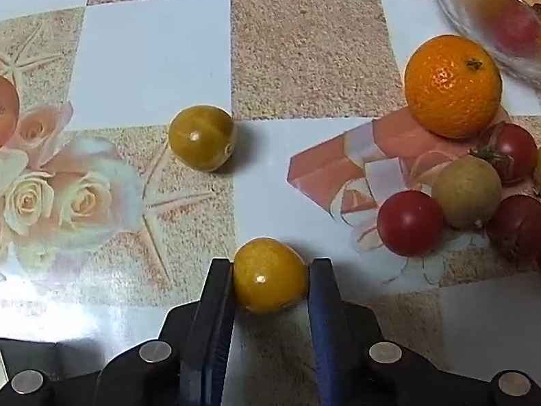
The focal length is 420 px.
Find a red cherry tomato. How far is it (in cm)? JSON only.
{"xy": [410, 219], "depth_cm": 11.9}
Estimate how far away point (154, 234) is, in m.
0.134
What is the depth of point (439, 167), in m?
0.145
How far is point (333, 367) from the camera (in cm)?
7.6
